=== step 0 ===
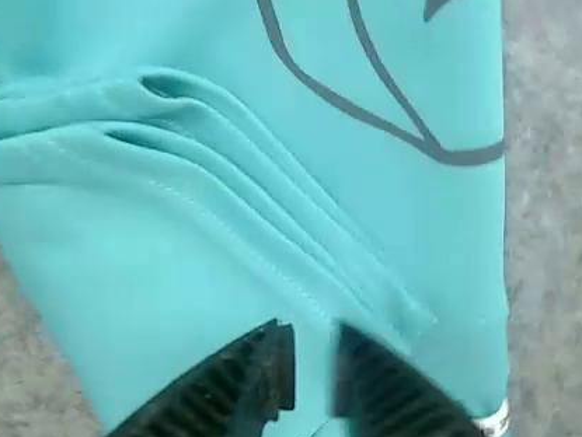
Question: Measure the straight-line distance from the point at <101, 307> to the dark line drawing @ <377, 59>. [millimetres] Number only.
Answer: 95

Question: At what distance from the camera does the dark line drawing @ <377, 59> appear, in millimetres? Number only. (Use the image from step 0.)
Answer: 158

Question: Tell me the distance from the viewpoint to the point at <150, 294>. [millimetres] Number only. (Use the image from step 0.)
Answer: 167

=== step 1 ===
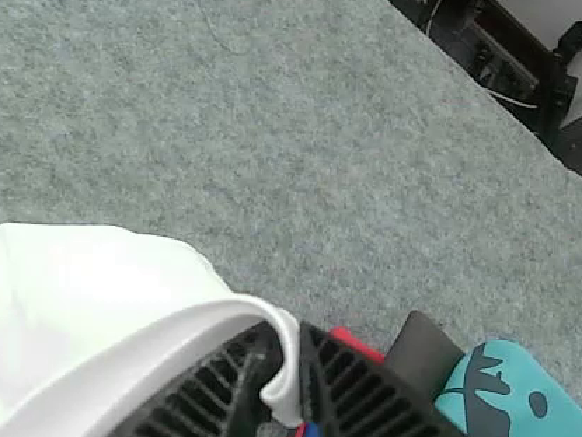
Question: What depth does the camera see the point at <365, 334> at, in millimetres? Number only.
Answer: 285

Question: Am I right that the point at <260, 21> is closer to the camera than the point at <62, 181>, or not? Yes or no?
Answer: No

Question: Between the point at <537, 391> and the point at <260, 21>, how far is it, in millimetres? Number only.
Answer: 224

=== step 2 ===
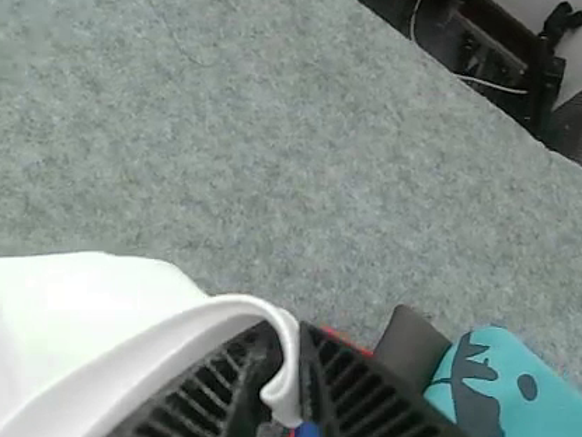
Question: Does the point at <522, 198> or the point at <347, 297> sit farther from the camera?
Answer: point at <522, 198>

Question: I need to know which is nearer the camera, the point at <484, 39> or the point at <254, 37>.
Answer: point at <254, 37>

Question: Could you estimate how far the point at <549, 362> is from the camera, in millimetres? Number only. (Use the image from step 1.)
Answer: 328

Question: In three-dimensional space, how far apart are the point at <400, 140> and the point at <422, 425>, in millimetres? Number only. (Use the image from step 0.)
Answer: 85

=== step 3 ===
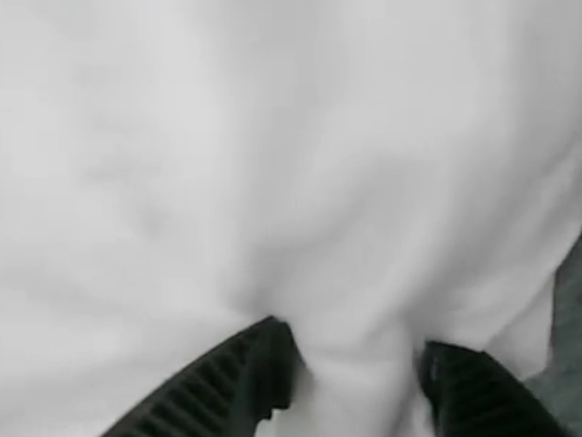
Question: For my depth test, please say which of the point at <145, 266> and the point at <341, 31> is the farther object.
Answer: point at <145, 266>

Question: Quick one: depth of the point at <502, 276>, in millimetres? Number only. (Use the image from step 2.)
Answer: 339

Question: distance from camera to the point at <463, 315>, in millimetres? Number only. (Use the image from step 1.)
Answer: 315

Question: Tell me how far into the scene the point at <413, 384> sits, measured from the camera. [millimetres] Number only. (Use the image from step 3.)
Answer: 118

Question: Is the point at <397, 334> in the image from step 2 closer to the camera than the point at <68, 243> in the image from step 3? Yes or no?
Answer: No

